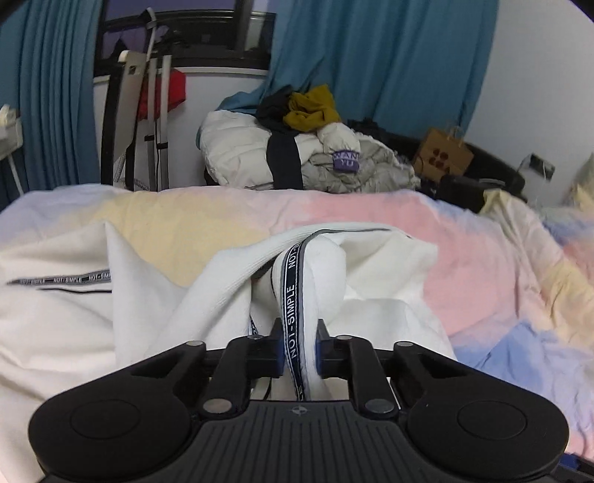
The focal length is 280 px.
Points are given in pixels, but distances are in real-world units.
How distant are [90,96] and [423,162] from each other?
1.979 metres

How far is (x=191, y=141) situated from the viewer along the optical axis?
4.755 feet

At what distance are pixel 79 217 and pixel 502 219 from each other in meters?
1.012

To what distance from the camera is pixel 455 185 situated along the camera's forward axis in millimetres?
982

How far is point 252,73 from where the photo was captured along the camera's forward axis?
128.9cm

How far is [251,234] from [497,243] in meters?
0.590

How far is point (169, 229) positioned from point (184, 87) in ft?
4.100

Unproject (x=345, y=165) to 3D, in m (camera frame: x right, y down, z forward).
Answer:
(0.189, -0.373, 1.064)

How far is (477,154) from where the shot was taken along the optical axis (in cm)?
137.8

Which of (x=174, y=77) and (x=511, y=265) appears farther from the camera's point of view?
(x=174, y=77)

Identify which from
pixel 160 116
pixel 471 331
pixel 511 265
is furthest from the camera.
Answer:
pixel 160 116

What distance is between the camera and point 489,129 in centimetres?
140.1

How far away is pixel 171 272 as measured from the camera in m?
0.360

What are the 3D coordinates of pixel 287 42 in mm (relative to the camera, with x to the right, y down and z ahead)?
(-55, -1097, 1102)

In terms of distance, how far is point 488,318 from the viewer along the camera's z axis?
394 millimetres

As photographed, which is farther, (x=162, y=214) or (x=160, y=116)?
(x=160, y=116)

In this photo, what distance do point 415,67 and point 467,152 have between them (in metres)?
0.617

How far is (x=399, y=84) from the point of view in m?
1.382

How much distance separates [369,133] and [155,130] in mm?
1058

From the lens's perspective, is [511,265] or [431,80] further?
[431,80]

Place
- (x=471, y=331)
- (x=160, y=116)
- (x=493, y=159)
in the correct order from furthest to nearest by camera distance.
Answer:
(x=493, y=159), (x=160, y=116), (x=471, y=331)

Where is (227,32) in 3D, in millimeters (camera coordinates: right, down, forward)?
(-430, -1376, 1243)

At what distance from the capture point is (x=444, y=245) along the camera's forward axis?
521 mm
